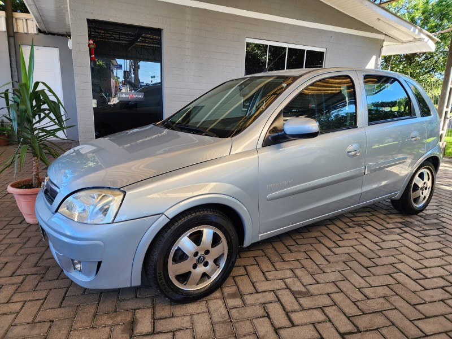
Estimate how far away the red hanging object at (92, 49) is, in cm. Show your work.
Opposite edges: (91, 38), (92, 61)
Real size: about 40.0 cm
Size in pixels = sqrt((92 - 91)^2 + (61 - 38)^2) = 23 px
Focal length: about 300 px
Depth = focal length * real size / size in pixels = 300 * 40.0 / 23 = 521.7 cm
